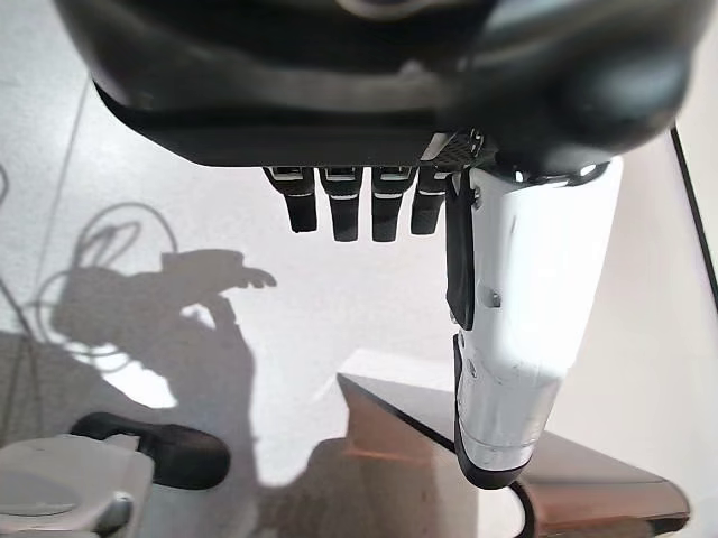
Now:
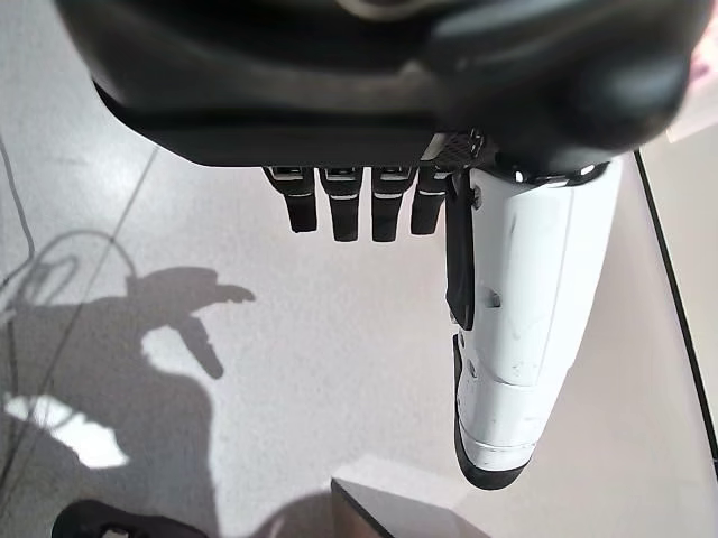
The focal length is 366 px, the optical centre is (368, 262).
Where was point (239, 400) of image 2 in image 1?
[233, 310]
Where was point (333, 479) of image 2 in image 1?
[341, 374]
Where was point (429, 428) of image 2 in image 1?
[429, 323]
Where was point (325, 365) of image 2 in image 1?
[317, 272]
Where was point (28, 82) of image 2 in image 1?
out of view
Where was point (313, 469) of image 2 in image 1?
[317, 366]
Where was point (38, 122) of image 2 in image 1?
out of view
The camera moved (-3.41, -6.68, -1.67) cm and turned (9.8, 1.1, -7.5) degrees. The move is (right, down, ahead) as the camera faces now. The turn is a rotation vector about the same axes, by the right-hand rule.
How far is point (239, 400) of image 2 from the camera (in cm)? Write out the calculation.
In image 1: (233, 310)
Lens distortion: small
With the camera's turn undone = (233, 310) rotated by (-9.8, -1.1, 7.5) degrees = (211, 357)
Parallax in y = 357 - 400 = -43 px
Pixels from centre = 357 - 262 = 95 px
Depth = (focal length * move down - pixels from centre * move ahead) / parallax = (366 * (-6.68) - 95 * (-1.67)) / (-43) = (-2444.88 - (-158.65)) / (-43) = -2286.23 / (-43) = 53.2 cm
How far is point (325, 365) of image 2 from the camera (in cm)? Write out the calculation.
In image 1: (317, 272)
Lens distortion: small
With the camera's turn undone = (317, 272) rotated by (-9.8, -1.1, 7.5) degrees = (304, 328)
Parallax in y = 328 - 365 = -37 px
Pixels from centre = 328 - 262 = 66 px
Depth = (focal length * move down - pixels from centre * move ahead) / parallax = (366 * (-6.68) - 66 * (-1.67)) / (-37) = (-2444.88 - (-110.22)) / (-37) = -2334.66 / (-37) = 63.1 cm
